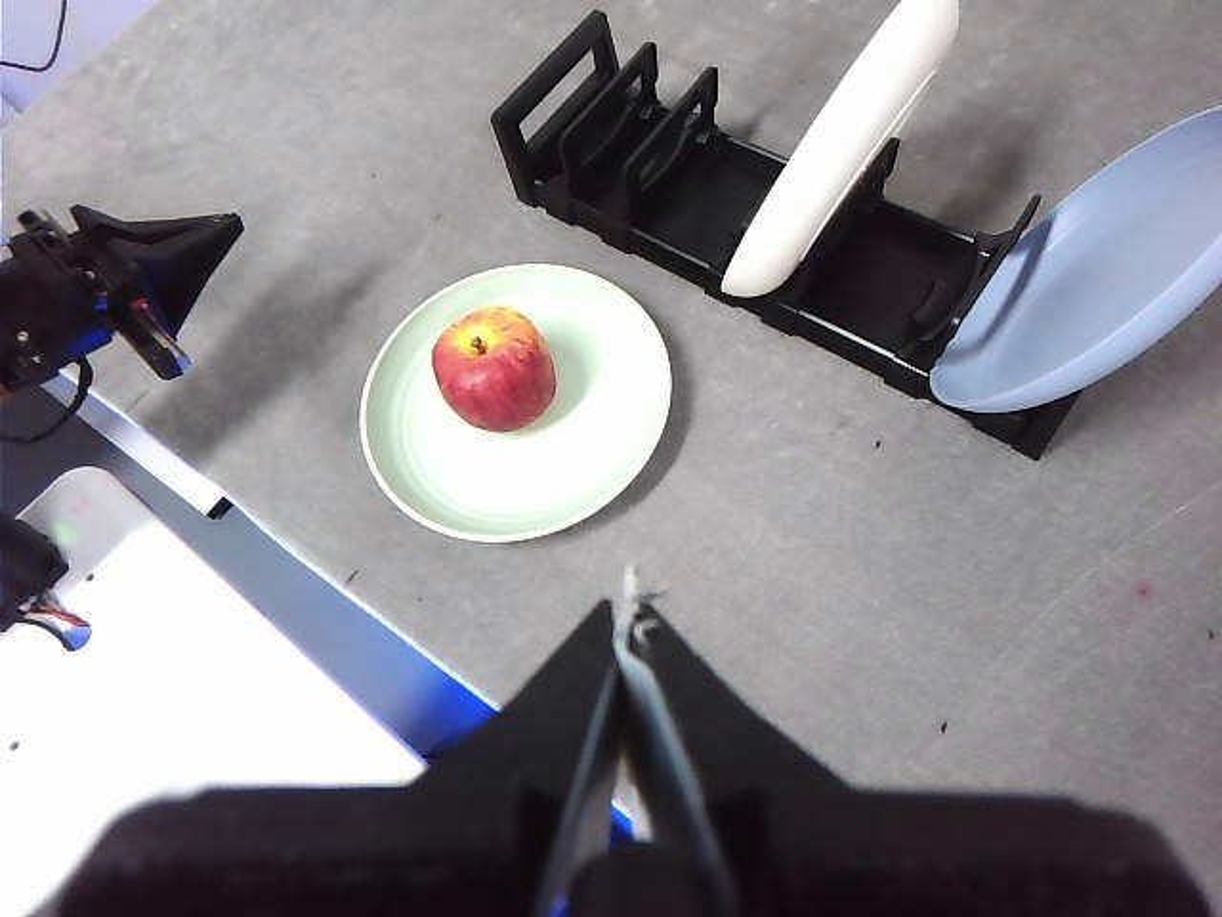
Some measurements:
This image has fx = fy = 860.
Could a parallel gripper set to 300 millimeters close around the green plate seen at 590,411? Yes
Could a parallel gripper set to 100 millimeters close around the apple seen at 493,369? Yes
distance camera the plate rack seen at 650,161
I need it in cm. 57.7 centimeters
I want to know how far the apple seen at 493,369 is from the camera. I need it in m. 0.495 meters
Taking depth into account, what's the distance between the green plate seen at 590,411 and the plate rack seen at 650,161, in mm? 175 millimeters
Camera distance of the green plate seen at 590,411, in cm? 55.0 centimeters
